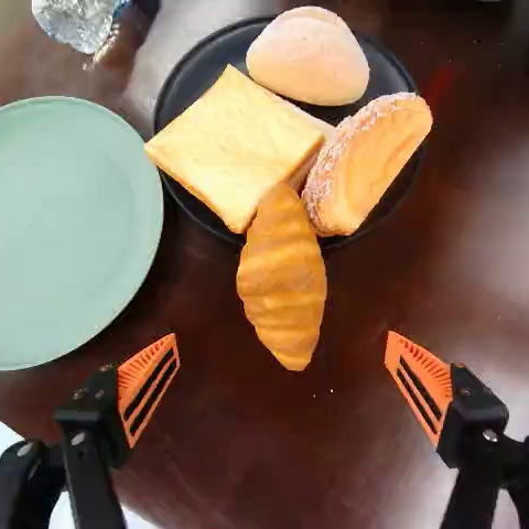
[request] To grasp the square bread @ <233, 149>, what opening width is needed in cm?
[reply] Approx. 11.6 centimeters
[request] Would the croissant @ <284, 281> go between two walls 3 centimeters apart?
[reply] No
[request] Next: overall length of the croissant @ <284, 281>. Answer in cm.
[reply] Approx. 14.1 centimeters
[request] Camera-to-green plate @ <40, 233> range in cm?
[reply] Approx. 24.4 centimeters
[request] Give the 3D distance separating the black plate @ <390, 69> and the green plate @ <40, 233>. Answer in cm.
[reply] Approx. 37.6 centimeters
